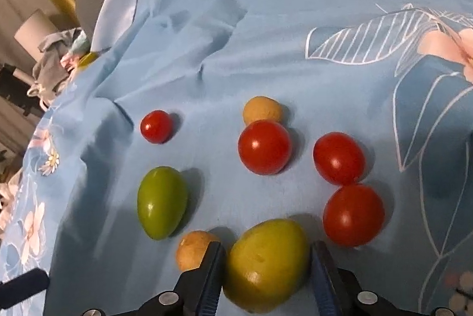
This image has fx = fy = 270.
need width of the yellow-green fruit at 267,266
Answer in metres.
0.035m

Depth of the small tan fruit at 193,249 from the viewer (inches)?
5.0in

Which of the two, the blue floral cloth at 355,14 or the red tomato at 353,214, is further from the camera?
The blue floral cloth

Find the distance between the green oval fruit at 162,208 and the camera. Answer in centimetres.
14.7cm

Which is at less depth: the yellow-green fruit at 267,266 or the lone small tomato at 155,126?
The yellow-green fruit

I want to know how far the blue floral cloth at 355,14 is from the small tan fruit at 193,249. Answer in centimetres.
24.0cm

